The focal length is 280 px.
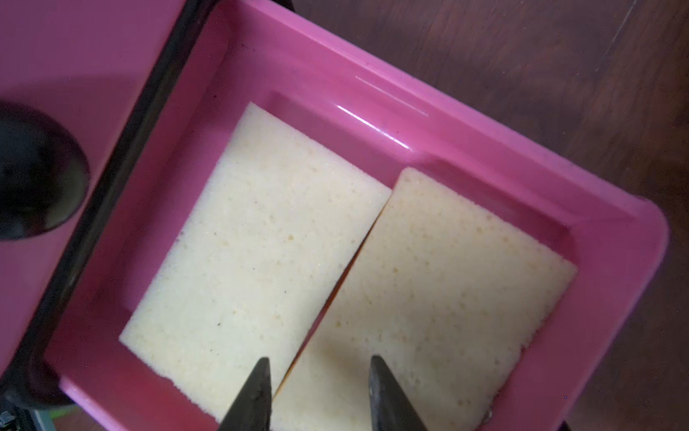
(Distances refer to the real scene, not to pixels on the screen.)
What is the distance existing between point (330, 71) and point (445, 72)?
0.099m

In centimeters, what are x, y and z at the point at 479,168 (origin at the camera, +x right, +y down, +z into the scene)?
(5.7, -1.9, 12.6)

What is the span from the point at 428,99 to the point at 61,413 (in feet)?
1.279

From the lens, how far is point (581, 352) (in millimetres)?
93

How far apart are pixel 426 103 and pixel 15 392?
174 millimetres

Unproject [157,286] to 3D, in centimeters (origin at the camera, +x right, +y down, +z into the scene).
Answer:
(-8.5, 3.0, 12.0)

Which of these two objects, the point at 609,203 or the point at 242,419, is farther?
the point at 609,203

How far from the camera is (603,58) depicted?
16.0 cm

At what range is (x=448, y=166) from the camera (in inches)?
5.26

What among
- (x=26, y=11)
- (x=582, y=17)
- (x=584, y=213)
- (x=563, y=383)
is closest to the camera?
(x=26, y=11)

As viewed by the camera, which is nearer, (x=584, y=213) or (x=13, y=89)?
(x=13, y=89)

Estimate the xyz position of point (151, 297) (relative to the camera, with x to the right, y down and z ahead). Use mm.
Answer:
(-88, 35, 119)

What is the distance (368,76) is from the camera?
0.106 meters

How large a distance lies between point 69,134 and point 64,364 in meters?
0.095

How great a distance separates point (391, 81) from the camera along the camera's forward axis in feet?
0.333

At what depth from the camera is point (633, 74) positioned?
15.5 centimetres

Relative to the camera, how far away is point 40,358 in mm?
95

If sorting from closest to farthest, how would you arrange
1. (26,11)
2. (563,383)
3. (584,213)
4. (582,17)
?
(26,11)
(563,383)
(584,213)
(582,17)

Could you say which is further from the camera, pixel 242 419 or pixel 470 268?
pixel 470 268

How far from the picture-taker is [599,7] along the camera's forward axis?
16.5 cm

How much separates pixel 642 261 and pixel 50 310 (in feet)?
0.631

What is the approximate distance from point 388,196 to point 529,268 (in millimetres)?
57

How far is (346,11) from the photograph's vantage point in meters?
0.218
